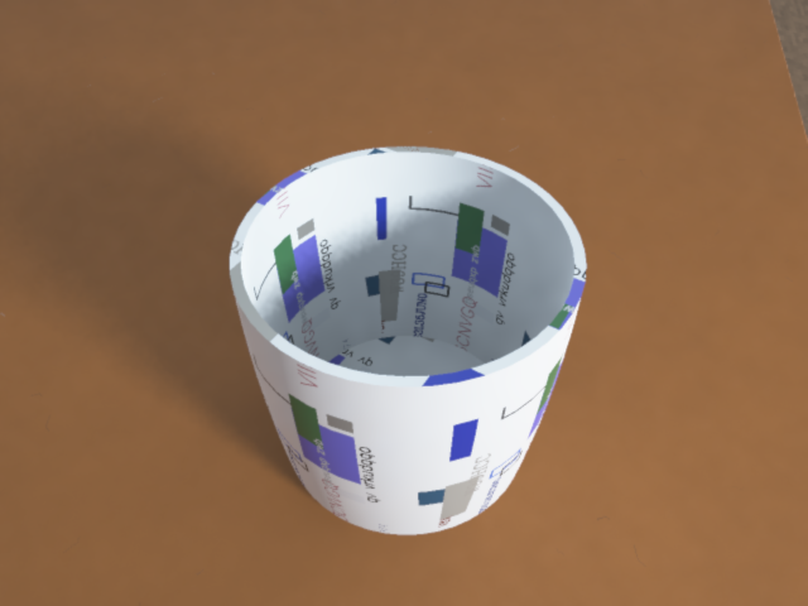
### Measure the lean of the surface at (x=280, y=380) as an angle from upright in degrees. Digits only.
1

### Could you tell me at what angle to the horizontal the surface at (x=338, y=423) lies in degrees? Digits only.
89

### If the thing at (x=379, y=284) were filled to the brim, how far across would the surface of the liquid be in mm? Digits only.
122

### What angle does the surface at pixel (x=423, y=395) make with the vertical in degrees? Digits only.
0

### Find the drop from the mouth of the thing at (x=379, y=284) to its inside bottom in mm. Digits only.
112

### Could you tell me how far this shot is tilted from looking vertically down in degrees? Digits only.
44

